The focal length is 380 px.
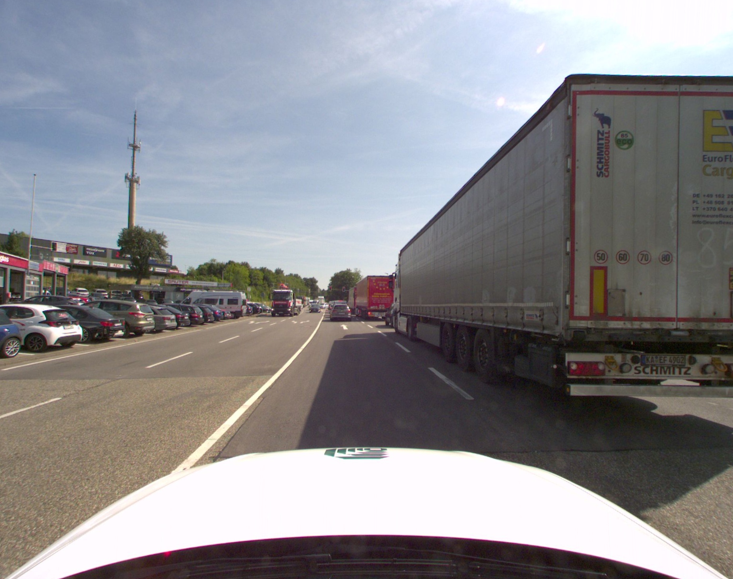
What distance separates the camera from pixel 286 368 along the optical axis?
9.15 m

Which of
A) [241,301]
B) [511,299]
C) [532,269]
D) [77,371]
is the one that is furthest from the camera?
[241,301]

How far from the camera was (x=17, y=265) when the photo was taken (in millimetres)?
30818

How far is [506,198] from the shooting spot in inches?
238

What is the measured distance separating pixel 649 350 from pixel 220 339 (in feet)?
50.5

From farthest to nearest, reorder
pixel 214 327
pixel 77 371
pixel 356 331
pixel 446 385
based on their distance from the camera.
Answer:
pixel 214 327 → pixel 356 331 → pixel 77 371 → pixel 446 385

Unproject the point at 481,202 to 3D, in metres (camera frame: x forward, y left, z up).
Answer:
(7.41, -2.16, 1.62)

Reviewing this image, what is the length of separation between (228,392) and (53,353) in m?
9.02

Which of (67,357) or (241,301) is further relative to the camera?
(241,301)

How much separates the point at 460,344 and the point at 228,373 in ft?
17.7

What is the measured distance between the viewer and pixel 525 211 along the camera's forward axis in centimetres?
545

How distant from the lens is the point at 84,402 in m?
6.06

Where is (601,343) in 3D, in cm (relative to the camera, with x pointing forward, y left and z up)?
(623, -373, -85)

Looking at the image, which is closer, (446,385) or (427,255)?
(446,385)

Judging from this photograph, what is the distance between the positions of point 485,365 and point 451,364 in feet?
7.90

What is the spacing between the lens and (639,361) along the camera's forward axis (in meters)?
4.76

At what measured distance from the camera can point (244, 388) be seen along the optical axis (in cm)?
692

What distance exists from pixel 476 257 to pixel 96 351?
42.2 ft

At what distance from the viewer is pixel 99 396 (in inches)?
257

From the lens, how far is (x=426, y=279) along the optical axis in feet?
39.8

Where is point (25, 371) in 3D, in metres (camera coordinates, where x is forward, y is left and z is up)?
(9.07, 8.43, -1.99)

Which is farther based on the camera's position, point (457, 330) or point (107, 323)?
point (107, 323)

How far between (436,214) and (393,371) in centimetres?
462
